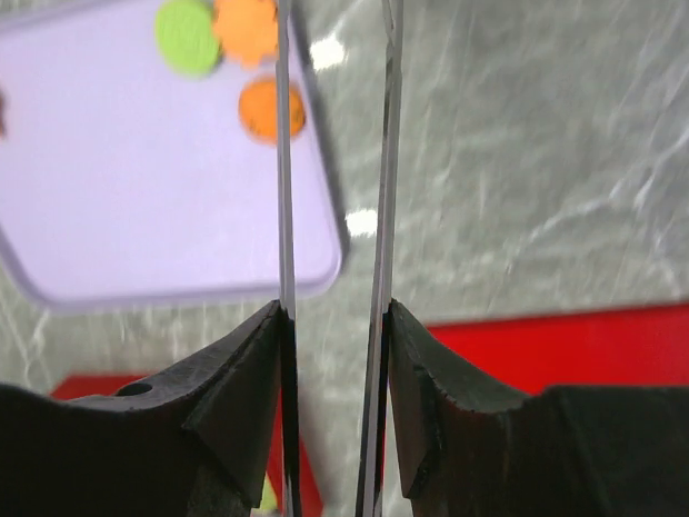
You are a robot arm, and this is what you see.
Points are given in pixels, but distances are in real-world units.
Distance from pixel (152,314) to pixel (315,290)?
16.3 centimetres
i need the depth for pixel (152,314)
39.1 centimetres
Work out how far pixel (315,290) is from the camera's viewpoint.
33.1 centimetres
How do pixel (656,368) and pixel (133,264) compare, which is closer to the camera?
Pixel (656,368)
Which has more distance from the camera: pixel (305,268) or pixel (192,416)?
Pixel (305,268)
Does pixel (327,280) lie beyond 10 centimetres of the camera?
Yep
